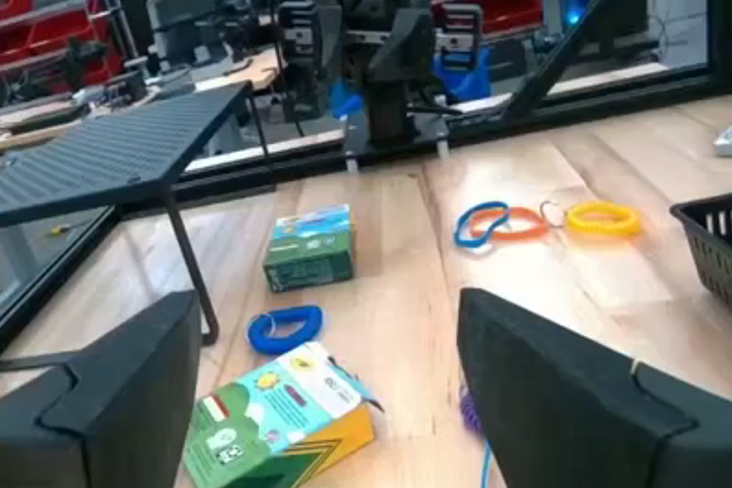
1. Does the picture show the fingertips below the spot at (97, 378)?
no
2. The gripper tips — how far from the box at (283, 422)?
about 22.6 cm
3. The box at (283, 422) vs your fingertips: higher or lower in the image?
lower
